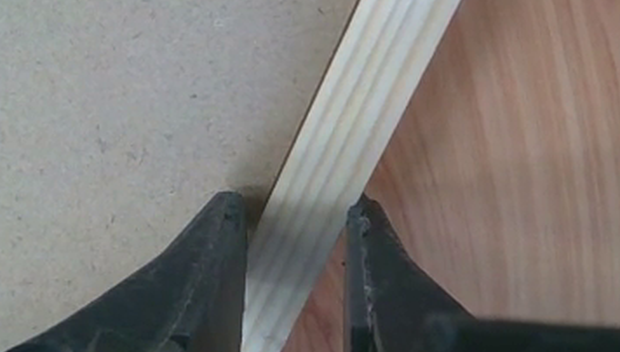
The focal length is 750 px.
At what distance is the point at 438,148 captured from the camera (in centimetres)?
14.7

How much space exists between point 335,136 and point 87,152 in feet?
0.177

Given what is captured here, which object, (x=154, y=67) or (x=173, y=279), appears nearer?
(x=173, y=279)

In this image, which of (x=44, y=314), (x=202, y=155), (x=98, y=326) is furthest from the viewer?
(x=44, y=314)

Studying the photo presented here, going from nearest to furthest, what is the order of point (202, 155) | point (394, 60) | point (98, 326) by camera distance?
point (98, 326), point (394, 60), point (202, 155)

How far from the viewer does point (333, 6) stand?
13.4cm

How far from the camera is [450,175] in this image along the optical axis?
14.9 cm

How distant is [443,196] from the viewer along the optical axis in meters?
0.151

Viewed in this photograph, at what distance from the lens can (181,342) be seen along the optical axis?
3.55 inches

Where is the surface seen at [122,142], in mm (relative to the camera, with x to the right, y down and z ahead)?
(-38, -7, 152)

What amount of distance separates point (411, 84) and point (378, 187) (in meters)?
0.029

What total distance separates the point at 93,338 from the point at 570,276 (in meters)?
0.105

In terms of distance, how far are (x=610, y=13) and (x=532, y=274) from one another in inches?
2.16

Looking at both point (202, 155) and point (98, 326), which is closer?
point (98, 326)

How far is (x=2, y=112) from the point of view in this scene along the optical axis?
15.4 cm

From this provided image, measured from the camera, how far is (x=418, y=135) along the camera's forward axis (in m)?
0.146

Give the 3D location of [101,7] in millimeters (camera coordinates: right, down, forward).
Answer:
(-40, -32, 140)

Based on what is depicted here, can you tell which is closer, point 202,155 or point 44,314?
point 202,155

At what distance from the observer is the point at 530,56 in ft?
0.446

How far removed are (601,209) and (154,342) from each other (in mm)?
97

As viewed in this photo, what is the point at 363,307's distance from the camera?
0.302 feet

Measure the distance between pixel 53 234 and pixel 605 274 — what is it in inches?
4.60

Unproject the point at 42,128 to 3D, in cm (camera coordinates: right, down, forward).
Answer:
(-5.5, -1.0, 15.4)
